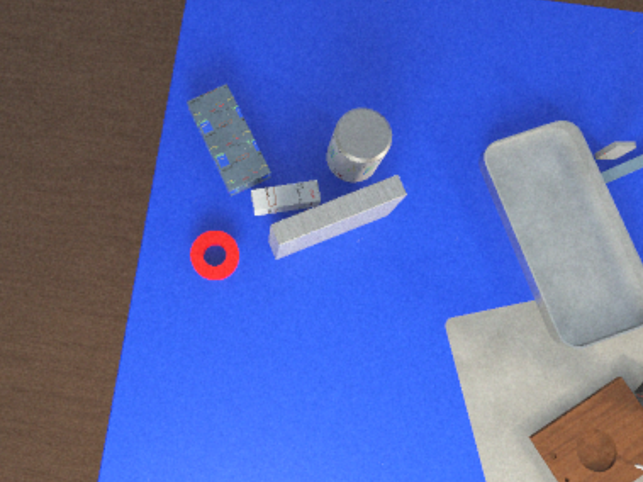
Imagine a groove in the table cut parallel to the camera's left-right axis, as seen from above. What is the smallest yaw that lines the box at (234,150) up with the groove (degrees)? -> 63 degrees
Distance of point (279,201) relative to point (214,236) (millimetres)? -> 100 millimeters
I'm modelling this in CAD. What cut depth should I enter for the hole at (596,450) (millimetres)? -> 8 millimeters
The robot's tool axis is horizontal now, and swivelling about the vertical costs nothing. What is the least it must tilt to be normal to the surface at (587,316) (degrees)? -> 90 degrees
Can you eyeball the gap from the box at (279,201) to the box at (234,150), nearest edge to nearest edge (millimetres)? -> 11 millimeters
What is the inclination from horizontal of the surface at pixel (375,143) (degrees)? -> 1 degree
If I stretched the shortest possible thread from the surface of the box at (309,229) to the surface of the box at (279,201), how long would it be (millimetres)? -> 21 millimeters
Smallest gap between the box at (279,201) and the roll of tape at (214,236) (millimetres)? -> 45 millimeters
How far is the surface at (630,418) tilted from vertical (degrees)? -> 90 degrees
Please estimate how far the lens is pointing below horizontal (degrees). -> 79 degrees
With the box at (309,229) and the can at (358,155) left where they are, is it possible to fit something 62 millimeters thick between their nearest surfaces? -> No
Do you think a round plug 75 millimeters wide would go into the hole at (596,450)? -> No
